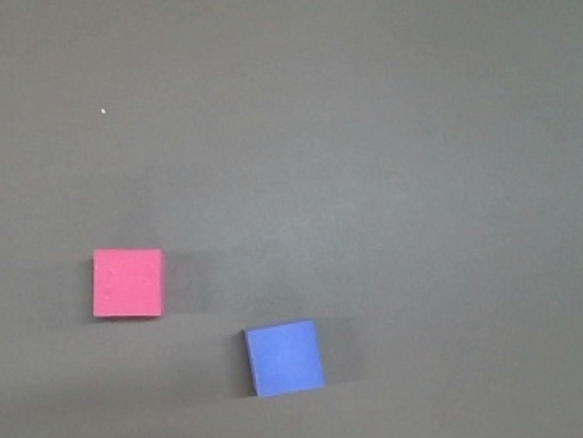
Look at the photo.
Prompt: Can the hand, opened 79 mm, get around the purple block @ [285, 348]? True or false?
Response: true

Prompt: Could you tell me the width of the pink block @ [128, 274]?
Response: 61 mm

